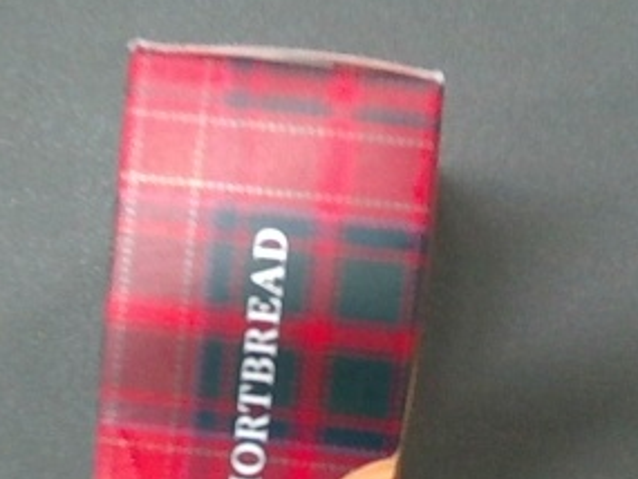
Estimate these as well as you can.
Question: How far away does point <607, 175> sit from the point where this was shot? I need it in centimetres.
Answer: 21.0 centimetres

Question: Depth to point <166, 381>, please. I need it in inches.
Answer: 4.1 inches

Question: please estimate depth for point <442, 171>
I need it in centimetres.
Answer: 21.3 centimetres

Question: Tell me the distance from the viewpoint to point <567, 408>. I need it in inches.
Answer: 8.1 inches

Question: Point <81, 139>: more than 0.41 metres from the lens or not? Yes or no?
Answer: No

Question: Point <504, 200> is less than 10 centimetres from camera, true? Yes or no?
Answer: No

